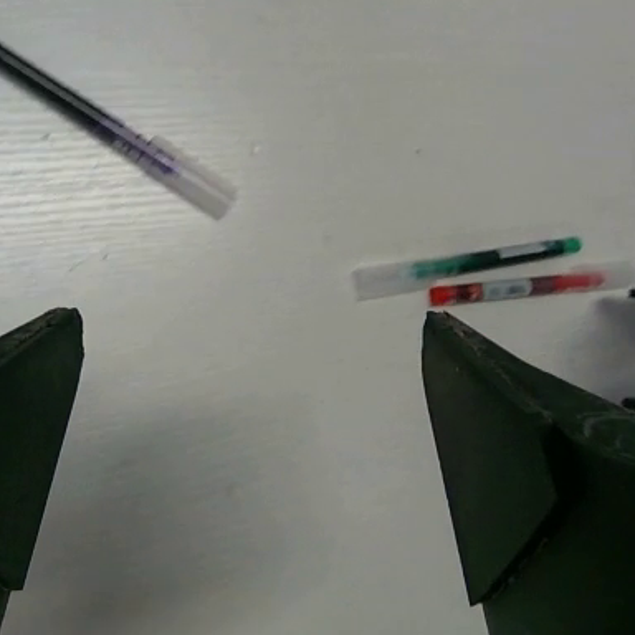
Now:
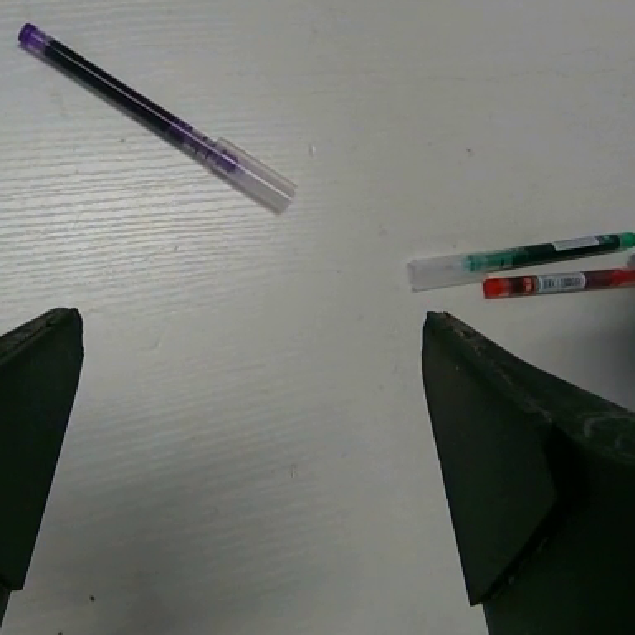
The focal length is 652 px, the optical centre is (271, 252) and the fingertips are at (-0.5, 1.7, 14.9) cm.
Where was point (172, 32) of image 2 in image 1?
[102, 16]
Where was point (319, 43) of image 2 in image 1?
[263, 33]
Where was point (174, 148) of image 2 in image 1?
[103, 146]
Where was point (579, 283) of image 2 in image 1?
[524, 290]
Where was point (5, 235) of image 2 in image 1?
out of view
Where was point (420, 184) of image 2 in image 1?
[367, 188]
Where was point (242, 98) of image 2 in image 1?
[179, 92]
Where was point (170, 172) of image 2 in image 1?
[99, 173]
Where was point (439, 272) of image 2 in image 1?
[385, 279]
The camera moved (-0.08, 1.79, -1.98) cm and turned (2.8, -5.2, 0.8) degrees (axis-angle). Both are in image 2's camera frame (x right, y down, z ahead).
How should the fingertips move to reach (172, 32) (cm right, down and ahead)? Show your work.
Same point in image 1: (102, 16)
Lens distortion: small
Without the rotation = (102, 16) rotated by (-2.8, 5.2, -0.8) degrees = (163, 57)
Disparity in y = 57 - 32 = 25 px
Pixels from centre = 57 - 252 = -195 px
Depth = (focal length * move down - pixels from centre * move ahead) / disparity = (652 * 1.79 - (-195) * (-1.98)) / 25 = (1167.08 - 386.1) / 25 = 780.98 / 25 = 31.2 cm
Right of the camera = (x - centre x) * depth / focal length = (172 - 271) * 31.2 / 652 = -4.7 cm
Down from the camera = (y - centre y) * depth / focal length = (32 - 252) * 31.2 / 652 = -10.5 cm
Offset = (right, down, depth) - fingertips = (-4.7, -10.5, 31.2) - (-0.5, 1.7, 14.9) = (-4.2, -12.2, 16.3) cm
Would the fingertips close on that exact spot? no
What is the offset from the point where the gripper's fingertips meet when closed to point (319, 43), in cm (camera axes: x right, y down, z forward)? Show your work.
Same point in image 1: (263, 33)
Lens distortion: small
Without the rotation = (263, 33) rotated by (-2.8, 5.2, -0.8) degrees = (319, 67)
Disparity in y = 67 - 43 = 24 px
Pixels from centre = 67 - 252 = -185 px
Depth = (focal length * move down - pixels from centre * move ahead) / disparity = (652 * 1.79 - (-185) * (-1.98)) / 24 = (1167.08 - 366.3) / 24 = 800.78 / 24 = 33.4 cm
Right of the camera = (x - centre x) * depth / focal length = (319 - 271) * 33.4 / 652 = 2.5 cm
Down from the camera = (y - centre y) * depth / focal length = (43 - 252) * 33.4 / 652 = -10.7 cm
Offset = (right, down, depth) - fingertips = (2.5, -10.7, 33.4) - (-0.5, 1.7, 14.9) = (3.0, -12.4, 18.5) cm
Would the fingertips close on that exact spot? no
